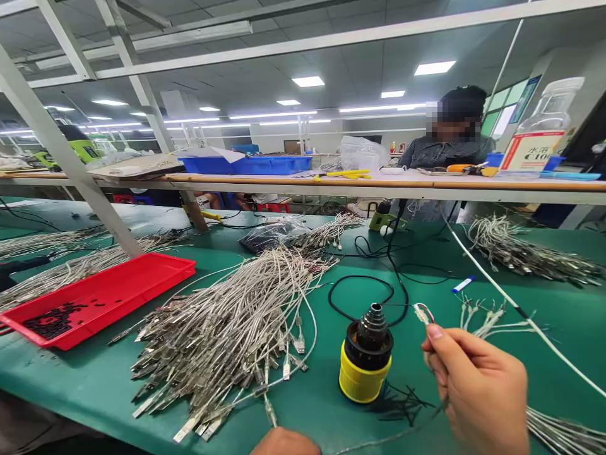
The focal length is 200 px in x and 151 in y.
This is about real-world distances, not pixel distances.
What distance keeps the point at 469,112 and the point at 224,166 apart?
1054mm

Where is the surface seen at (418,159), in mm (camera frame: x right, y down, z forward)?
(636, -497, 1048)

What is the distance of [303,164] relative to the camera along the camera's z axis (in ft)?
2.219

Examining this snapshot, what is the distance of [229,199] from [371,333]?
246.5cm

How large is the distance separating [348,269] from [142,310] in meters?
0.647

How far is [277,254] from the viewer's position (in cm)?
71.5

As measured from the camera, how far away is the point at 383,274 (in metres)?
0.682

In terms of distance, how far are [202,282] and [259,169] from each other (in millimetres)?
532

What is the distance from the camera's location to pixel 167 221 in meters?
1.302

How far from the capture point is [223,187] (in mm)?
532

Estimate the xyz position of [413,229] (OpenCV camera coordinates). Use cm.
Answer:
(62.5, 1.6, 107.6)

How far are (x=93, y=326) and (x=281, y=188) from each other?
25.99 inches

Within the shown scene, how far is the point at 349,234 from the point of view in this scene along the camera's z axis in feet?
3.352

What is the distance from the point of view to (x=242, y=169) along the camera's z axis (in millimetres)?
588

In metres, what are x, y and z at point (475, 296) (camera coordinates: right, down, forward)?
(0.527, 0.280, 0.571)

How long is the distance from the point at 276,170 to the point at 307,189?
0.163m

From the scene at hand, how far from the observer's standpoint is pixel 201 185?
551 millimetres

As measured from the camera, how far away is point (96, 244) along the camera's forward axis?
106.2cm
